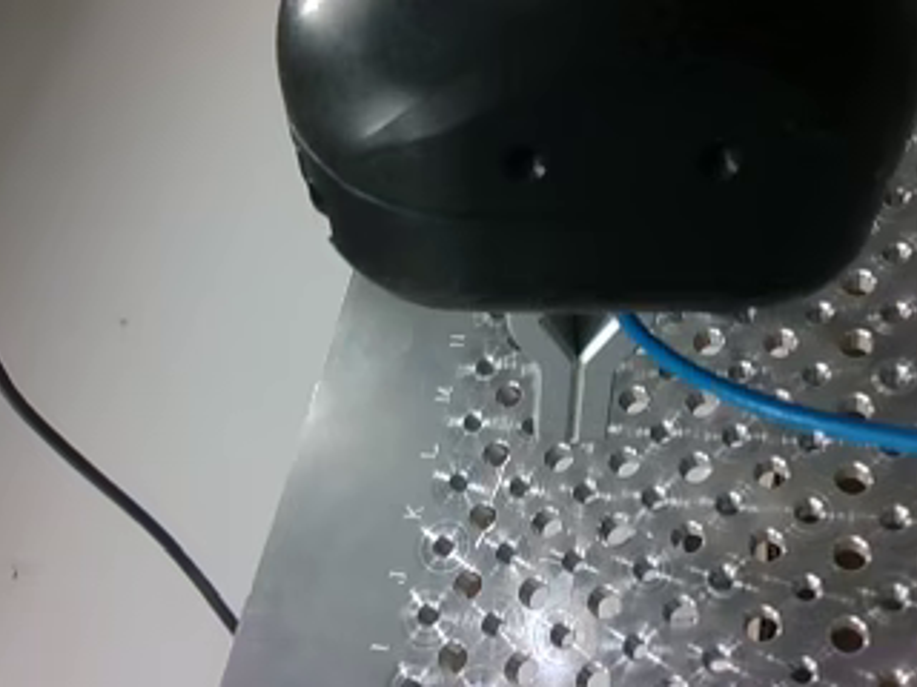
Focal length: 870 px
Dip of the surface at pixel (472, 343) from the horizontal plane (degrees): 0
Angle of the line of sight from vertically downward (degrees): 37
